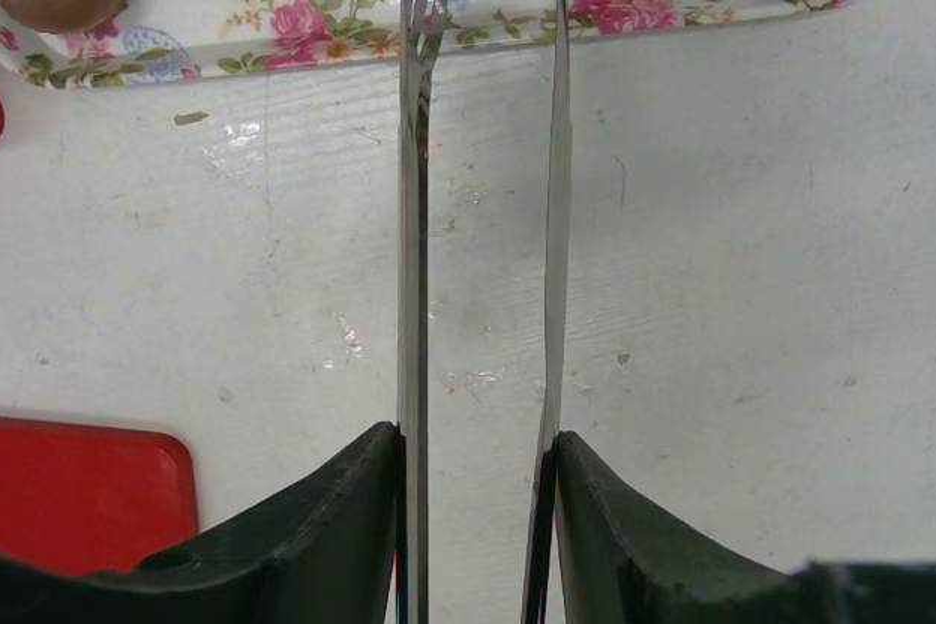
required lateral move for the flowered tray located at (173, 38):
left
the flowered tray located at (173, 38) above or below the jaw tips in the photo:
above
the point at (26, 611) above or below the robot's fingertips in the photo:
below
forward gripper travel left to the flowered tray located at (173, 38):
14.3 cm
